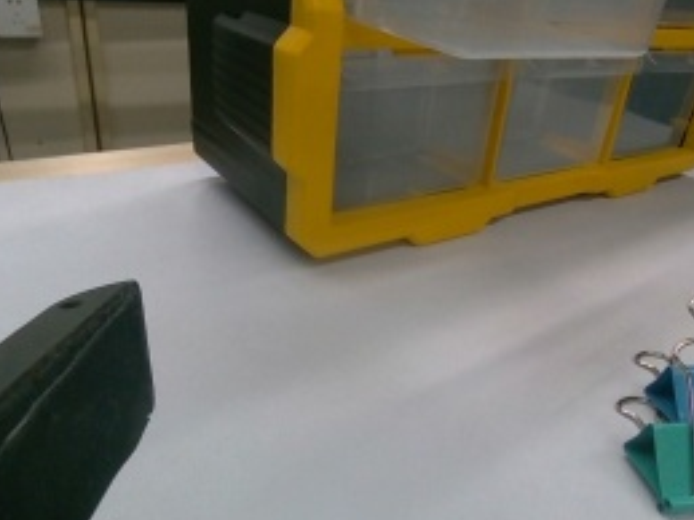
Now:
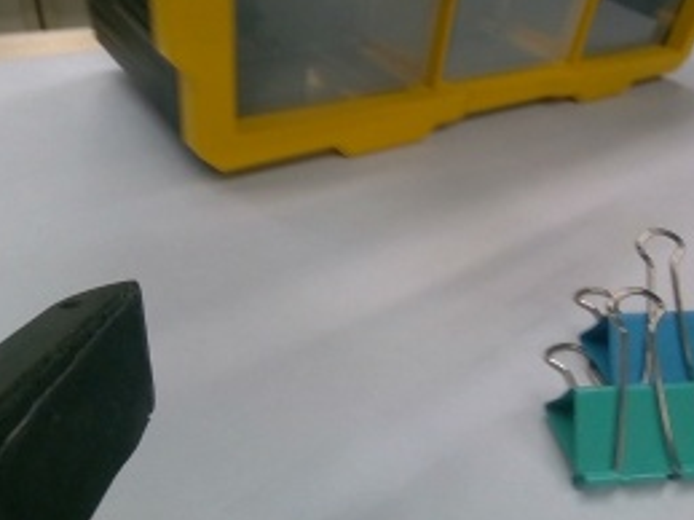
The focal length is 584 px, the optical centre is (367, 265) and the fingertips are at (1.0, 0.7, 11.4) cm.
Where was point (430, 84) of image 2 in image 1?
[484, 183]
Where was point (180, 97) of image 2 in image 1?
[286, 195]
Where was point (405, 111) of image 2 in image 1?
[466, 206]
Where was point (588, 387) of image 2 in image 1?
[662, 424]
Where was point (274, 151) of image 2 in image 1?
[358, 240]
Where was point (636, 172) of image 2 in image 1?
[672, 255]
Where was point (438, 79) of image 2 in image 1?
[491, 178]
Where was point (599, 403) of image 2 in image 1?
[675, 436]
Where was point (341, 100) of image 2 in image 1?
[412, 197]
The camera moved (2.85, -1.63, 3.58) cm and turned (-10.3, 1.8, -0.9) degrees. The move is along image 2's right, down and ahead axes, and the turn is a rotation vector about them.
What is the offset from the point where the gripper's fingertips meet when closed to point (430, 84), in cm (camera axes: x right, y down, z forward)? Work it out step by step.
In image 1: (484, 183)
Lens distortion: small
Without the rotation = (484, 183) rotated by (10.3, -1.8, 0.9) degrees = (472, 75)
Shift in x = 472 - 430 = 42 px
Pixels from centre = 472 - 367 = 105 px
Depth = (focal length * move right - pixels from centre * move ahead) / shift = (584 * 2.85 - 105 * 3.58) / 42 = (1664.4 - 375.9) / 42 = 1288.5 / 42 = 30.7 cm
Right of the camera = (x - centre x) * depth / focal length = (430 - 367) * 30.7 / 584 = 3.3 cm
Down from the camera = (y - centre y) * depth / focal length = (84 - 265) * 30.7 / 584 = -9.5 cm
From the fingertips = (right, down, depth) - fingertips = (3.3, -9.5, 30.7) - (1.0, 0.7, 11.4) = (2.3, -10.2, 19.3) cm
Between the fingers? no
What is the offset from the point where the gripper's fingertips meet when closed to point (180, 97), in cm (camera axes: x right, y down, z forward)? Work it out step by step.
In image 1: (286, 195)
Lens distortion: small
Without the rotation = (286, 195) rotated by (10.3, -1.8, 0.9) degrees = (266, 83)
Shift in x = 266 - 180 = 86 px
Pixels from centre = 266 - 367 = -101 px
Depth = (focal length * move right - pixels from centre * move ahead) / shift = (584 * 2.85 - (-101) * 3.58) / 86 = (1664.4 - (-361.58)) / 86 = 2025.98 / 86 = 23.6 cm
Right of the camera = (x - centre x) * depth / focal length = (180 - 367) * 23.6 / 584 = -7.6 cm
Down from the camera = (y - centre y) * depth / focal length = (97 - 265) * 23.6 / 584 = -6.8 cm
From the fingertips = (right, down, depth) - fingertips = (-7.6, -6.8, 23.6) - (1.0, 0.7, 11.4) = (-8.6, -7.5, 12.2) cm
Between the fingers? no
